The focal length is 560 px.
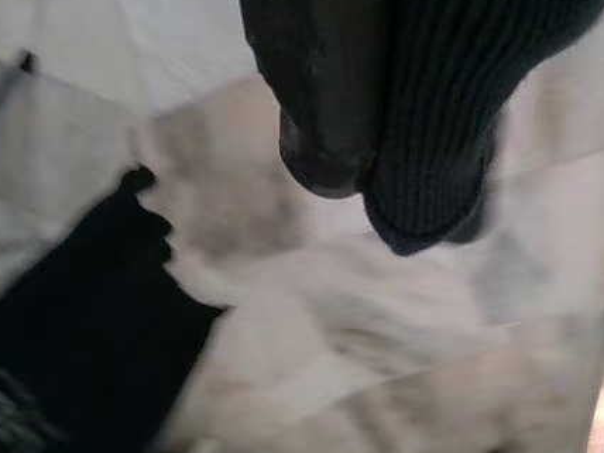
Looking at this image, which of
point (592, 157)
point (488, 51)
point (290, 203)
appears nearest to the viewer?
point (488, 51)

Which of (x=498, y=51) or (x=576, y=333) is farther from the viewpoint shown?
(x=576, y=333)

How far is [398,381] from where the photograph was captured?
1065 millimetres

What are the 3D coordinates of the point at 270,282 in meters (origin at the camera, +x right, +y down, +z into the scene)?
(-0.057, 0.105, 1.038)

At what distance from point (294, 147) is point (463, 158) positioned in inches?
1.03

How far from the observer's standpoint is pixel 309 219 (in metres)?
0.932

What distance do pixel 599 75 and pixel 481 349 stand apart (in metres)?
0.489

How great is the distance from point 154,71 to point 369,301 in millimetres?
518

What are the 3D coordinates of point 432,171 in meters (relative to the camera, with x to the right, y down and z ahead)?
(0.017, -0.007, 0.072)

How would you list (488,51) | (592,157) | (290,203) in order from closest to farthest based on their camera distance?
(488,51)
(592,157)
(290,203)

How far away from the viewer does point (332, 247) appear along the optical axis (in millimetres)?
949

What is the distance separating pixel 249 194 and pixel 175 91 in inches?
7.88

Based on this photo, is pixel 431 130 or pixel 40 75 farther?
pixel 40 75

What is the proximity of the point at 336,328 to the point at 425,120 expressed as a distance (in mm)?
1001

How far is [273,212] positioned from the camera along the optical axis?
0.950m

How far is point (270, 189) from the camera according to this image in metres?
0.929

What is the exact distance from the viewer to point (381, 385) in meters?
1.085

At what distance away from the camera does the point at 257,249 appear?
3.289ft

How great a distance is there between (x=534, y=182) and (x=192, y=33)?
0.548 m

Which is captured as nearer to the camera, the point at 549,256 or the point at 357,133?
the point at 357,133

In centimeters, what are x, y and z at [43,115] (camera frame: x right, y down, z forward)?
(-45.0, -19.4, 100.5)

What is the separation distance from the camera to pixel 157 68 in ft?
2.897

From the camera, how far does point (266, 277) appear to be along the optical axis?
3.393 feet
